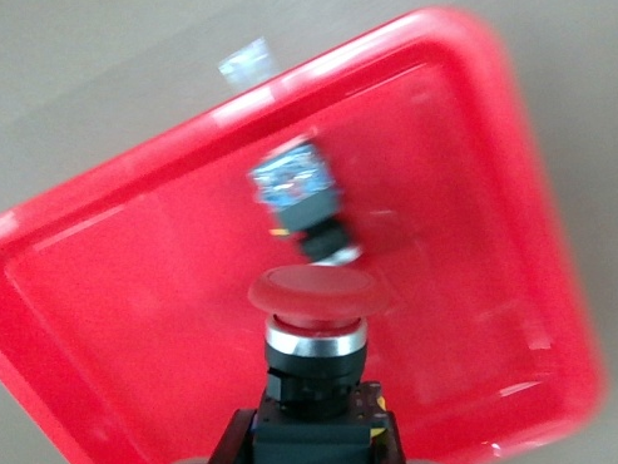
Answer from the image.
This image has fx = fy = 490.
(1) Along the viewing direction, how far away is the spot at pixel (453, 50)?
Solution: roughly 229mm
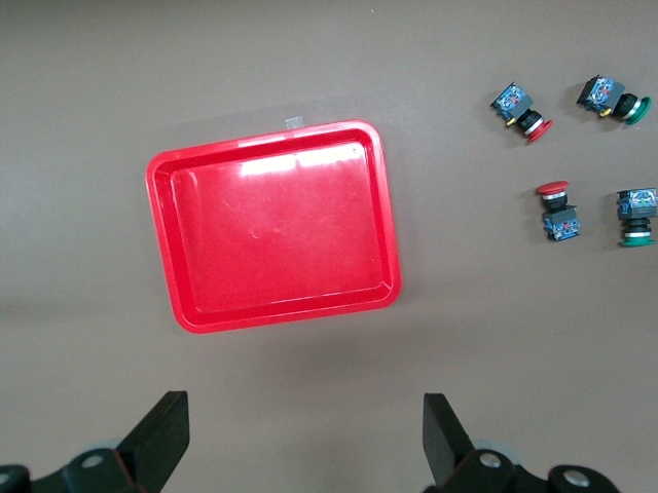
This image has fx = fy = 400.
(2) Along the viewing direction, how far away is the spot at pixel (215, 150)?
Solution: roughly 541mm
